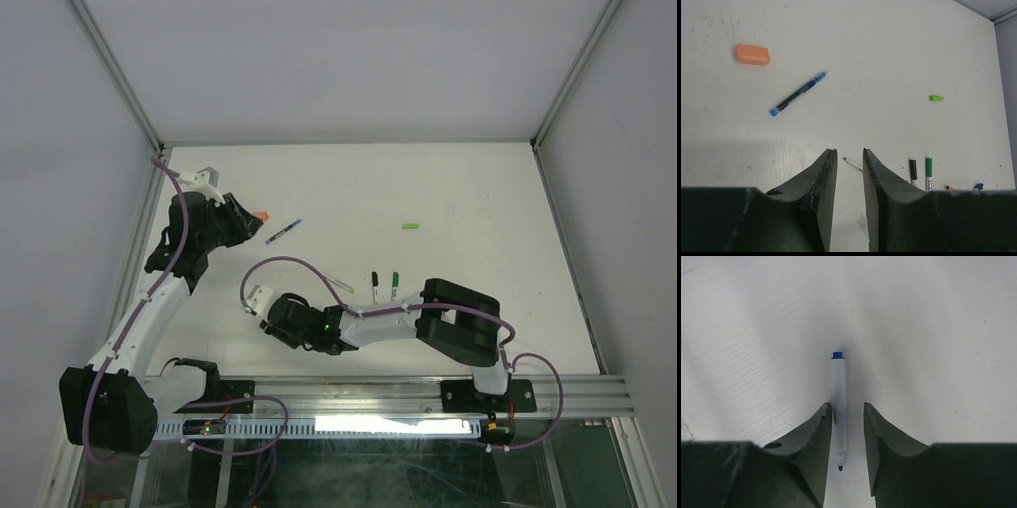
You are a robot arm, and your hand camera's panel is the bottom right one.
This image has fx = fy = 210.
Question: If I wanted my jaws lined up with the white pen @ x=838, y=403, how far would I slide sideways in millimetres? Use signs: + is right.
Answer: -7

